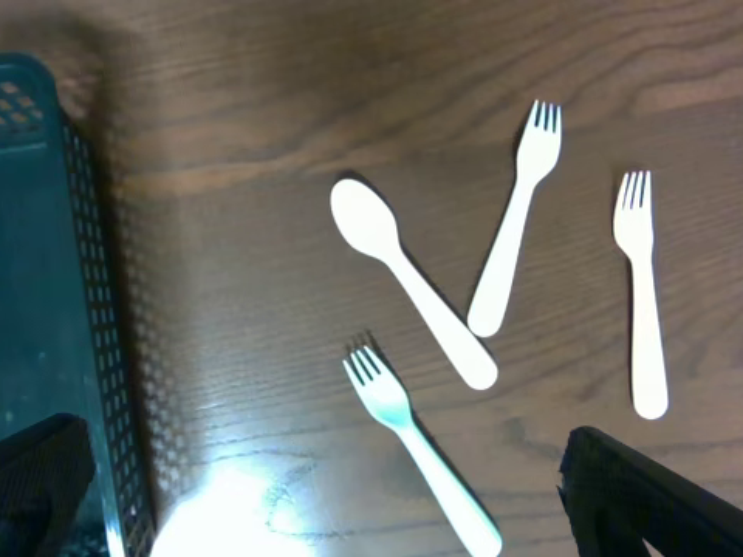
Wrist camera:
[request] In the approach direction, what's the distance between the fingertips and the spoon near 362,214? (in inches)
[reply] 9.1 inches.
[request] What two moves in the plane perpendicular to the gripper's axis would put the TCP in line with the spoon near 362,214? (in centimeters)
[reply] Right 2.4 centimeters; down 2.4 centimeters.
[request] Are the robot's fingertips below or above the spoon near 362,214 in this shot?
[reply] Below.
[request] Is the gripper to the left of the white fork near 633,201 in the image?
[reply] Yes.
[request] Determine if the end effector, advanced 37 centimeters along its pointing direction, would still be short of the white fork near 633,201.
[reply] No.
